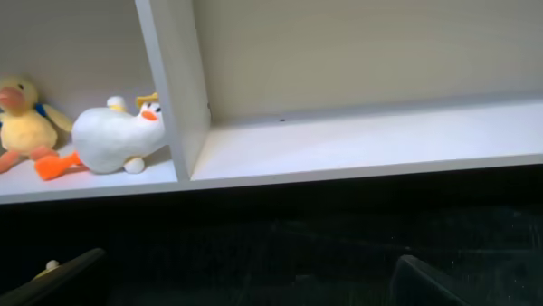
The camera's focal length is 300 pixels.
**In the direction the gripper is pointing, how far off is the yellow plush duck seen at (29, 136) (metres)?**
0.294

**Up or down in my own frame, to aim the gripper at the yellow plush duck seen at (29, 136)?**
down

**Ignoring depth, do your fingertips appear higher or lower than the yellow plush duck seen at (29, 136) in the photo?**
lower

